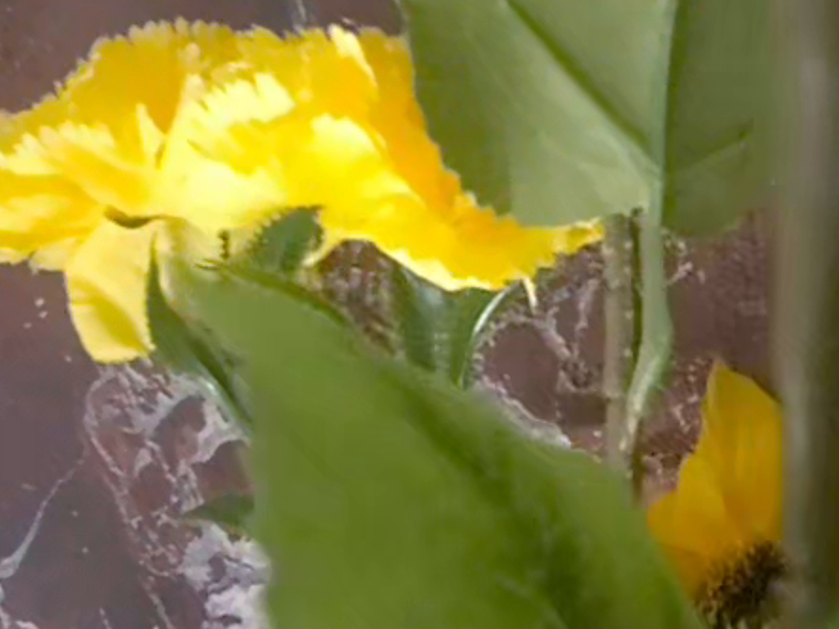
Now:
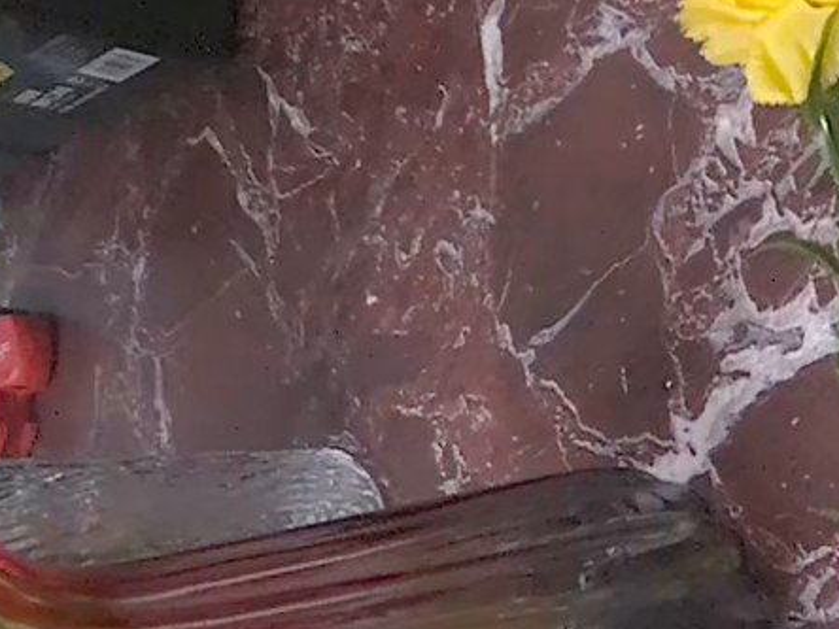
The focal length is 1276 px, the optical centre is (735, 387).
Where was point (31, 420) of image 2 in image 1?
out of view
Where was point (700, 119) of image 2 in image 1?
hidden
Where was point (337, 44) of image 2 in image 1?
out of view
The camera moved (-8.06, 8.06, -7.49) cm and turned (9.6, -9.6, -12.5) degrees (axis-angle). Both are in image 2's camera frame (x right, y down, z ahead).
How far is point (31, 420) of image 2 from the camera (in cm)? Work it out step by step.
Match in image 1: out of view, so can't triangulate
Depth ≈ 69.2 cm
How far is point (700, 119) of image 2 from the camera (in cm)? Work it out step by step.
Match in image 1: hidden, so can't triangulate
Depth ≈ 38.8 cm
